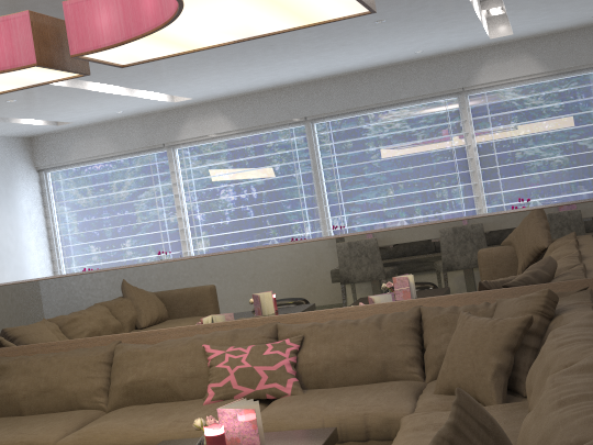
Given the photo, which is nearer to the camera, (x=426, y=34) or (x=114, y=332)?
(x=114, y=332)

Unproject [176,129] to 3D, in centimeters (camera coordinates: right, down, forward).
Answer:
(-144, -112, 1150)

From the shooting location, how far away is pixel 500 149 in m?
10.7

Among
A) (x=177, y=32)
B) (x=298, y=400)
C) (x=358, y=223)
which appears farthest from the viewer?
(x=358, y=223)

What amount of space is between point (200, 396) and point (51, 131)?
8.04 meters

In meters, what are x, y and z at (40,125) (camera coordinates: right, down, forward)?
(-2.94, -1.11, 10.92)

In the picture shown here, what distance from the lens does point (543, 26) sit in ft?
31.9

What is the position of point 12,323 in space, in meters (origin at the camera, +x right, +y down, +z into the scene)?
(-1.46, 0.52, 4.92)

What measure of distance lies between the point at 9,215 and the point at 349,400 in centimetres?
828

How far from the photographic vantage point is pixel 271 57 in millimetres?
8708

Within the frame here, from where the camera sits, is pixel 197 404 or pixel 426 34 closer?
pixel 197 404

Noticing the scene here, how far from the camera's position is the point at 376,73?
10861 millimetres

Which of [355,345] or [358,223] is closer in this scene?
[355,345]

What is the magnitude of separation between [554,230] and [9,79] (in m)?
2.41

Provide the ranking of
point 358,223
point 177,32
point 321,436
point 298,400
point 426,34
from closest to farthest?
1. point 321,436
2. point 177,32
3. point 298,400
4. point 426,34
5. point 358,223

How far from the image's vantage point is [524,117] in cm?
1066

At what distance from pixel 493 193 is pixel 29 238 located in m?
5.48

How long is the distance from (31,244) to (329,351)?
27.0 feet

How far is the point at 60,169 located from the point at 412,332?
8699 mm

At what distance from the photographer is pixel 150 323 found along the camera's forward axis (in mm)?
4726

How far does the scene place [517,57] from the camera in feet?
34.4

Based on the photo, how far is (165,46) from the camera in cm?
391

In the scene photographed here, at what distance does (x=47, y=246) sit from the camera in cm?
1205
